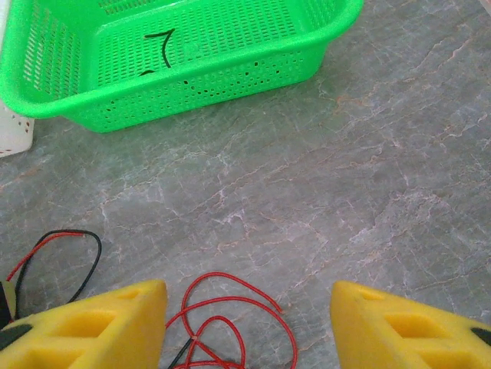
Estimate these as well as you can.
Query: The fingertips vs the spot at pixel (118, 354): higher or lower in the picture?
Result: Higher
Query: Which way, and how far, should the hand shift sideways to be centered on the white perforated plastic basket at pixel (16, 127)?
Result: Left by 27.6cm
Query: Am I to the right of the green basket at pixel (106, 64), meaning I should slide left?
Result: Yes
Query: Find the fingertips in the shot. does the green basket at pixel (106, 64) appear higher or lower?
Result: Higher
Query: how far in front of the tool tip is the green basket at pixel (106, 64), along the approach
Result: 38.0cm
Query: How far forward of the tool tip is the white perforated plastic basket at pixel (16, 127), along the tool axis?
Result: 27.7cm
